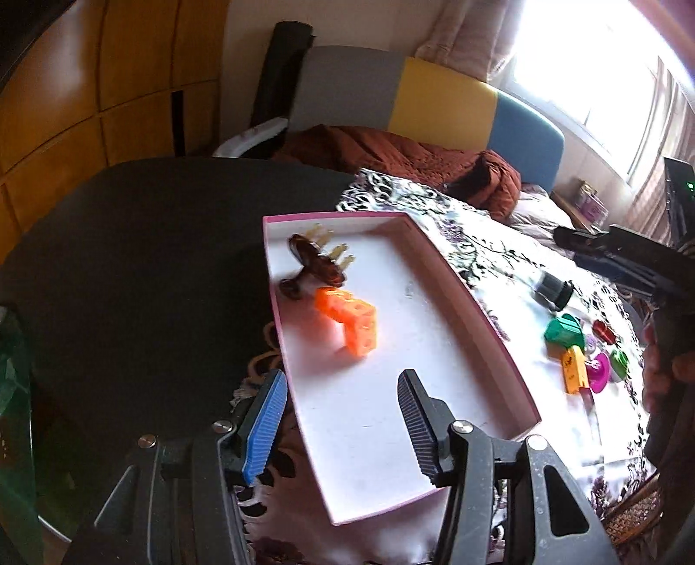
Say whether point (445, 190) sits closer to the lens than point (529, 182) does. yep
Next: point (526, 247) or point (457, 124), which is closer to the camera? point (526, 247)
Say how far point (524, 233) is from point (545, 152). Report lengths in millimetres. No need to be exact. 564 millimetres
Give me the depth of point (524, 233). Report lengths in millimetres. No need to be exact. 620 millimetres
